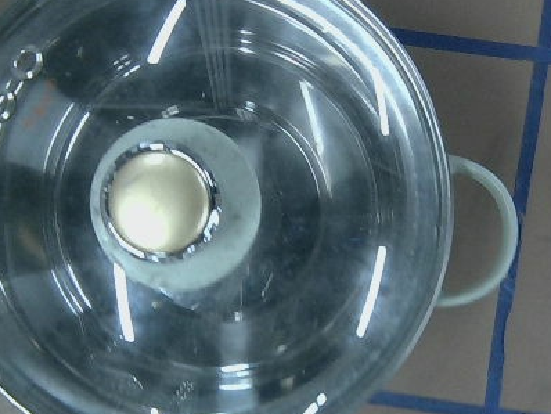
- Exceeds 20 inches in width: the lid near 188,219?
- nope
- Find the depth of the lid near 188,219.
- 234 millimetres
